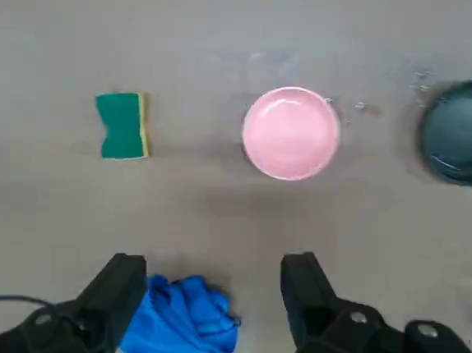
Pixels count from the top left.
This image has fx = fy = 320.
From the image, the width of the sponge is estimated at 6.3cm.
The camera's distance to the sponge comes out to 49.2cm.
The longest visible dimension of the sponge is 10.1cm.
